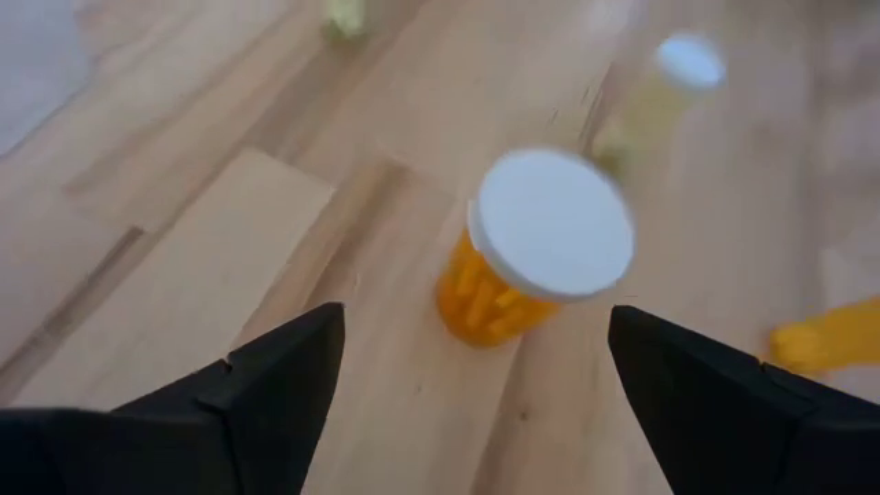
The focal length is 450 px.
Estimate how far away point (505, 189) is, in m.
0.121
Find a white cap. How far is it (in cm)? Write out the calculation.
Location: (547, 215)
Edges: (480, 189), (629, 263)
Apparent span = √((629 − 480)² + (263 − 189)²) = 166 px
True span ≈ 4.5 cm
Depth = focal length × true span ÷ apparent span = 450 × 4.5 ÷ 166 = 12.2 cm
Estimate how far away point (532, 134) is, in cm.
22.4
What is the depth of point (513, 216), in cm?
11.8
